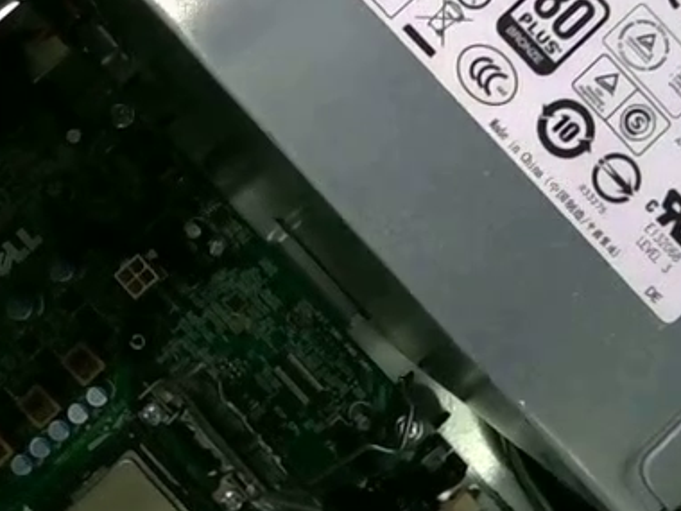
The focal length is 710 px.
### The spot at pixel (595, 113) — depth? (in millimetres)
84 mm.

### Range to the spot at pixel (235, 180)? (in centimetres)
22.3 cm.

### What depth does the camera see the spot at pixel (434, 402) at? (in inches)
9.2 in.

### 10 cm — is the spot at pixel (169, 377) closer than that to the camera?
No.

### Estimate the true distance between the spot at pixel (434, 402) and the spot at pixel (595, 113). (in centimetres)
16.4 cm.

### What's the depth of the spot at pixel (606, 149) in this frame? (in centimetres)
8.4 cm.

